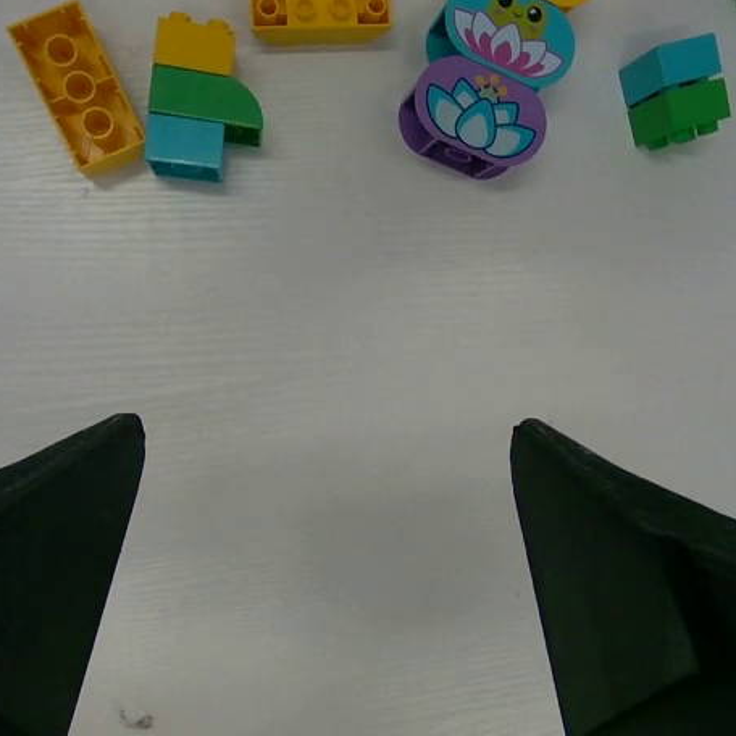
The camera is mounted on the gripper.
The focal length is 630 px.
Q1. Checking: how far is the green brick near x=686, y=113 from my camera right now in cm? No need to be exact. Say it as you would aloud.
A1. twenty-nine centimetres

